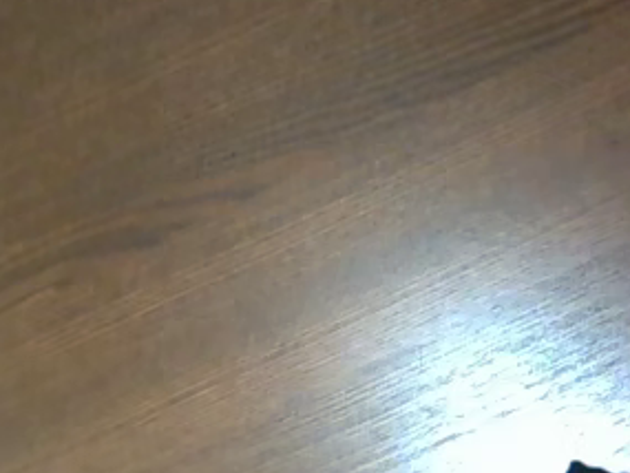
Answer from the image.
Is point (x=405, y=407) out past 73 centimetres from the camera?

no

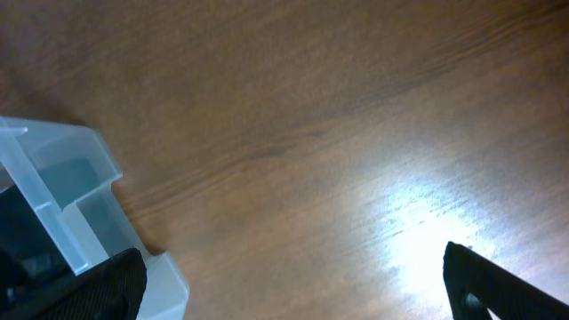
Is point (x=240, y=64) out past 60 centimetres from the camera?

no

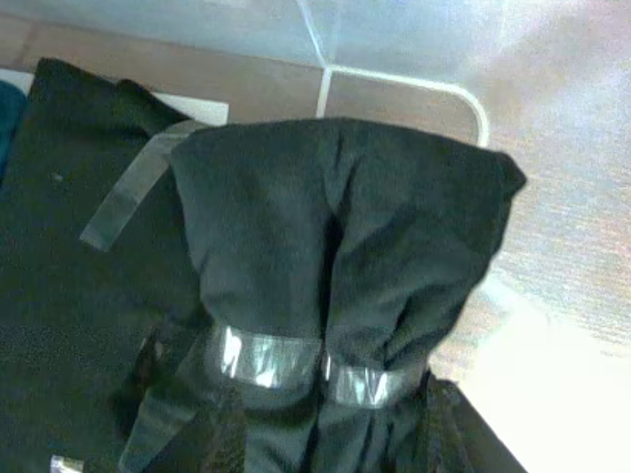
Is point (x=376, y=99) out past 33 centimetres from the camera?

no

